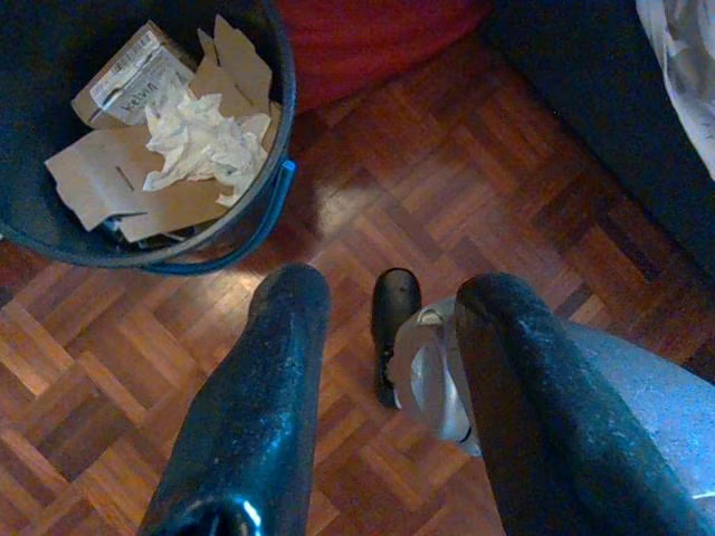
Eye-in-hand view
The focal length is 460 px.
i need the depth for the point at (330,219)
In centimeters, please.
Along the camera's viewing axis, the point at (330,219) is 64.7 cm out.
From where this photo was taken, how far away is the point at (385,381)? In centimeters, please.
Looking through the camera, the point at (385,381) is about 61.4 cm away.
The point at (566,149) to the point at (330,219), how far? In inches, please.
The real-world distance between the point at (566,149) and the point at (330,219) is approximately 14.3 in.
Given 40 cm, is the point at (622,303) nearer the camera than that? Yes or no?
no
